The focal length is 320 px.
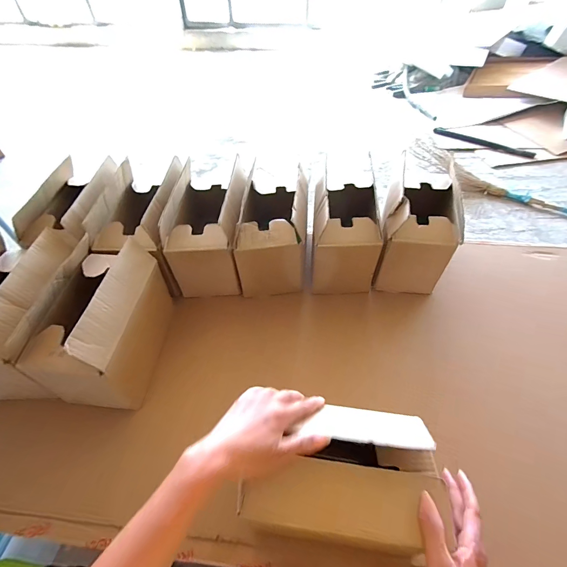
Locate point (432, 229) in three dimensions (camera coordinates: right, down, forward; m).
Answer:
(0.289, -0.104, 0.615)

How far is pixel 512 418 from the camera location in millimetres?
731

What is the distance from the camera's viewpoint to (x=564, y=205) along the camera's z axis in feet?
6.801

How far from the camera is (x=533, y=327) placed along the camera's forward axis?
783 mm

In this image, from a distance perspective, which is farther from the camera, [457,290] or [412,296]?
[457,290]

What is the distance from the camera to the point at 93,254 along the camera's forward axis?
0.600 m

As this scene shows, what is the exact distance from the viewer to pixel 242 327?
0.732 metres

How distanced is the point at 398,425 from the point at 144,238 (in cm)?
53.2

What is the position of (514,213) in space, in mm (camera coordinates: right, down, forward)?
(1477, -447, 2033)

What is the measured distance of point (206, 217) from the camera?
2.126 ft

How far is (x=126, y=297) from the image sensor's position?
1.672 ft

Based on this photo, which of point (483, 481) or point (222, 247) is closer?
point (222, 247)

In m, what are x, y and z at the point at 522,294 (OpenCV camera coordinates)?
(0.605, 0.028, 0.804)

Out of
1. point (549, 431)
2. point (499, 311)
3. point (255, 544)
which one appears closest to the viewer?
point (255, 544)

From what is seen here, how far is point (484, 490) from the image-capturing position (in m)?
0.719

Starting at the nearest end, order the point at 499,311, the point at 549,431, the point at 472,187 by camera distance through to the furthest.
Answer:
the point at 549,431, the point at 499,311, the point at 472,187

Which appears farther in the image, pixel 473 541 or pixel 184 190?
pixel 184 190

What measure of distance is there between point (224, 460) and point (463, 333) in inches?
30.42

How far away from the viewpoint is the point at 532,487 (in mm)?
671

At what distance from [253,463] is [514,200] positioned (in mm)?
2459

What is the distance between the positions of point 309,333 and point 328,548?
388 mm

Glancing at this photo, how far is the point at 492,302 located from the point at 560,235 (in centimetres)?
158.1

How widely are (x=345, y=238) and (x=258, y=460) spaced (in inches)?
16.49
